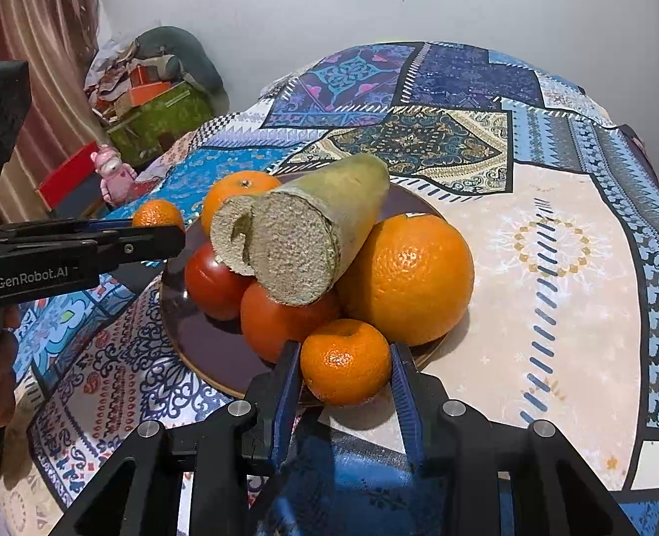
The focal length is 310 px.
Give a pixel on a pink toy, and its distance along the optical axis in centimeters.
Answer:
(115, 172), 76.6 centimeters

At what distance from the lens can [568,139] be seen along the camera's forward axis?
0.859ft

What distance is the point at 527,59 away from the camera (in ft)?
2.753

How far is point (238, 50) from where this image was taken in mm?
1198

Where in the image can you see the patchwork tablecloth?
(575, 256)

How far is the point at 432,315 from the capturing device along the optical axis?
0.120 metres

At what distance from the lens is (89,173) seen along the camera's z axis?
75.9cm

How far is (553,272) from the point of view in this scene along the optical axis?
0.149 m

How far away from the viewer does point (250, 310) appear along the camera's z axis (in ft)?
0.440

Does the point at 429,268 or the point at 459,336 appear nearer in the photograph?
the point at 429,268

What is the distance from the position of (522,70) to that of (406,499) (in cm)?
58.3

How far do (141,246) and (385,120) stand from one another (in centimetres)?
34.3

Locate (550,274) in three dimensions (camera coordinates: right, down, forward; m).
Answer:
(0.133, 0.003, 0.149)

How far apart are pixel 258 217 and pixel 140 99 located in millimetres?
1514

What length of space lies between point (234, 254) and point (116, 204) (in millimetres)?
975

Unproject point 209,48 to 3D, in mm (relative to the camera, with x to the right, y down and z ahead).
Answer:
(-641, -1144, 1206)

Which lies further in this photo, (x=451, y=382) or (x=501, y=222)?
(x=501, y=222)

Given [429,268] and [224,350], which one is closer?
[429,268]

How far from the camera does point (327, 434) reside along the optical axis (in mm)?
128

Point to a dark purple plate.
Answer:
(204, 345)
